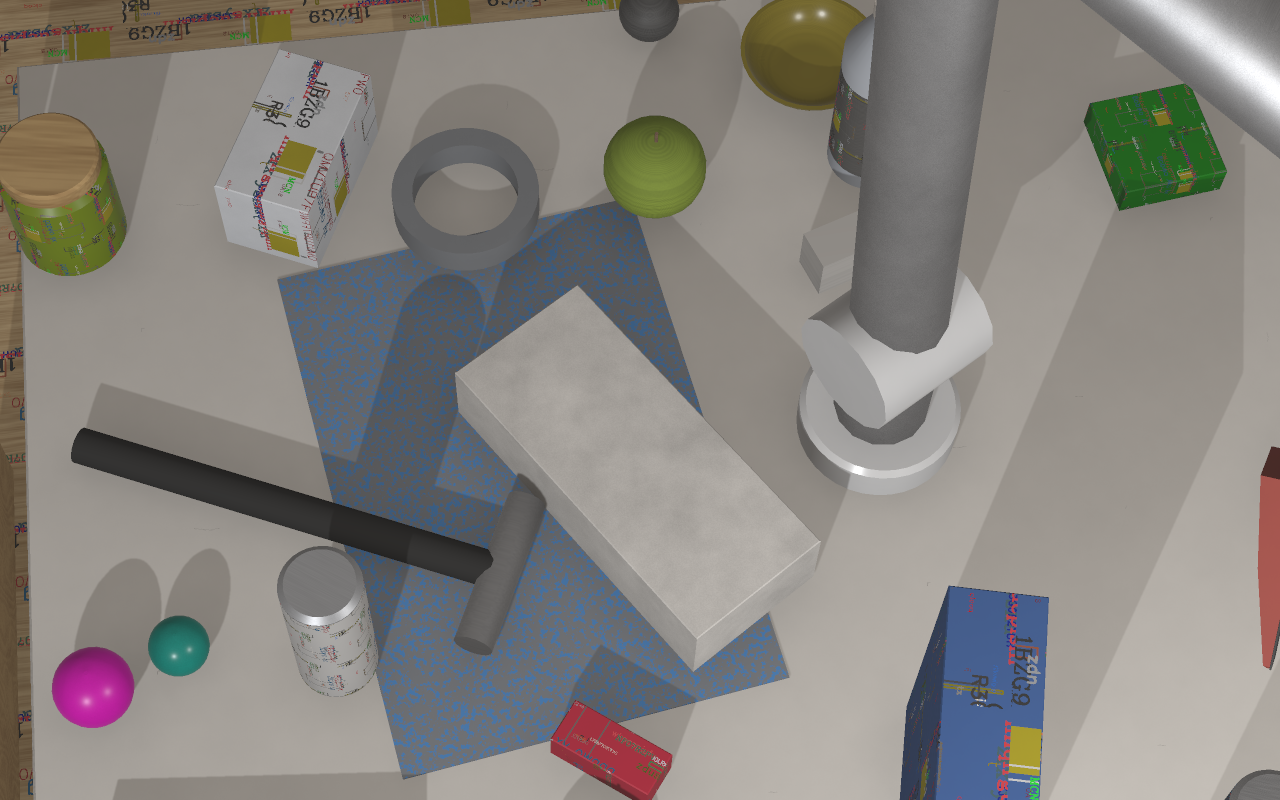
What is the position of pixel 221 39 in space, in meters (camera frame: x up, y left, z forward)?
(0.393, 0.456, 2.694)

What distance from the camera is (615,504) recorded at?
5.328ft

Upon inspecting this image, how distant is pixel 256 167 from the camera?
1718 millimetres

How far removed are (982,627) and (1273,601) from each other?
6.57 inches

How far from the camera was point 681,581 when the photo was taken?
5.250ft

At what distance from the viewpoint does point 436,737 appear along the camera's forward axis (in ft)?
5.289

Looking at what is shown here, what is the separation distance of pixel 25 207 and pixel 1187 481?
818mm

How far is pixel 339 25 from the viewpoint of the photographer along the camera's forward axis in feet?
8.877

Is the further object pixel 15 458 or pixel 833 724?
pixel 15 458

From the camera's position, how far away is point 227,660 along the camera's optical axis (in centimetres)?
163.5

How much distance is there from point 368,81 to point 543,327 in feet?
0.753

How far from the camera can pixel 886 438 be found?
1670mm

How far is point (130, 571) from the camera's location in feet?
5.452

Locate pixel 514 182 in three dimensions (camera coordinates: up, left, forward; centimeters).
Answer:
(15.8, 9.1, 179.3)

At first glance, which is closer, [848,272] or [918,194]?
[918,194]

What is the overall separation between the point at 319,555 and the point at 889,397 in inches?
14.59

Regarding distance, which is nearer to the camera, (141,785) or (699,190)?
(141,785)
